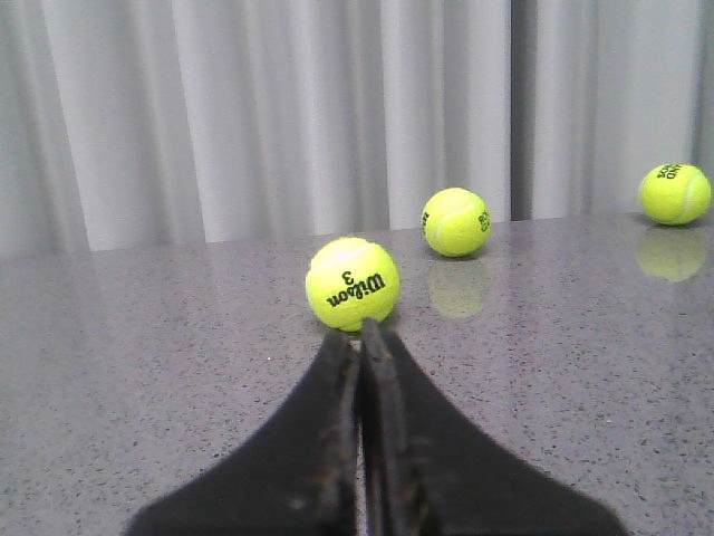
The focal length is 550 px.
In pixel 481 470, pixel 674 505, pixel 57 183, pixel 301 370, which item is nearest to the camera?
pixel 481 470

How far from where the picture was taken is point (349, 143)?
663mm

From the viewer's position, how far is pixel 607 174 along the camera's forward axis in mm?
681

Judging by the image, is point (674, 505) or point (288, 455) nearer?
point (288, 455)

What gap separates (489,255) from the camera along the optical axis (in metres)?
0.549

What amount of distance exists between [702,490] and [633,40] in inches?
21.59

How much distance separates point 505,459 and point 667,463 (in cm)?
22.5

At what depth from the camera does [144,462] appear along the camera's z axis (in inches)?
10.93

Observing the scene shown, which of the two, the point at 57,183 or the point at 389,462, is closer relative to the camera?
the point at 389,462

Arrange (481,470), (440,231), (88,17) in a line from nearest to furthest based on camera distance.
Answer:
1. (481,470)
2. (440,231)
3. (88,17)

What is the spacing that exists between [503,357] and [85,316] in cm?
35.1

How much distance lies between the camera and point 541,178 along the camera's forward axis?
0.667 m

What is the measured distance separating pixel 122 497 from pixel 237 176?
0.460 meters

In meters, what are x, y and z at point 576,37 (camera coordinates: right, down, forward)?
(0.247, -0.232, 0.623)

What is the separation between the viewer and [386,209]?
0.683m

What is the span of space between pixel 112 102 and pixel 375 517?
64.8 centimetres

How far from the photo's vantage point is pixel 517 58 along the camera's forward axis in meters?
0.644

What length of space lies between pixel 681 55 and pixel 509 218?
0.258 metres

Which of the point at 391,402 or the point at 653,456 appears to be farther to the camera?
the point at 653,456

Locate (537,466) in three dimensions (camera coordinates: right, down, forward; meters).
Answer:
(0.082, 0.101, 0.251)

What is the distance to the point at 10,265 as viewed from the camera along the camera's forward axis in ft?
2.153

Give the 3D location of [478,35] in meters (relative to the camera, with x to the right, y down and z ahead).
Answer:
(0.135, -0.233, 0.618)

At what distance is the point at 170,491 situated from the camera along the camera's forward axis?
0.828ft
